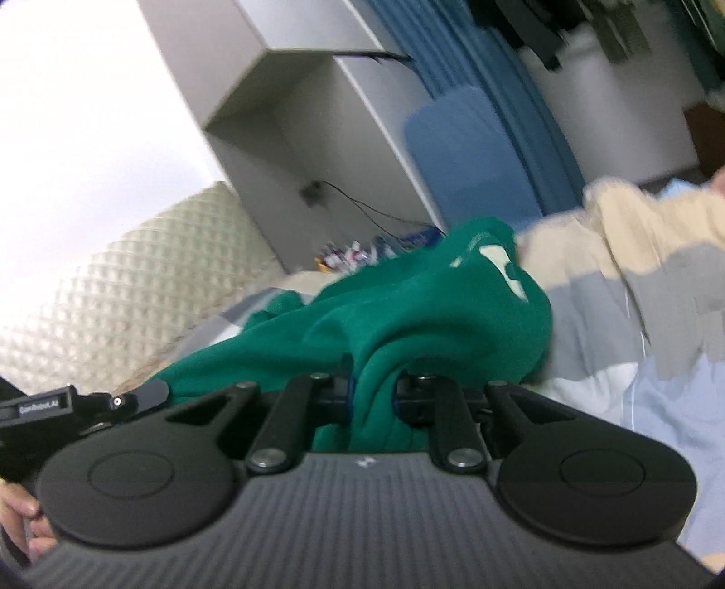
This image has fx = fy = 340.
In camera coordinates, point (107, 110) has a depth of 0.802m.
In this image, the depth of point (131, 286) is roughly 0.796m.
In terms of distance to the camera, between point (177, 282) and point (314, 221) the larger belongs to point (314, 221).
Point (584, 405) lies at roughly 0.228m from the camera.
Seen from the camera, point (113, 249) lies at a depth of 0.771m.
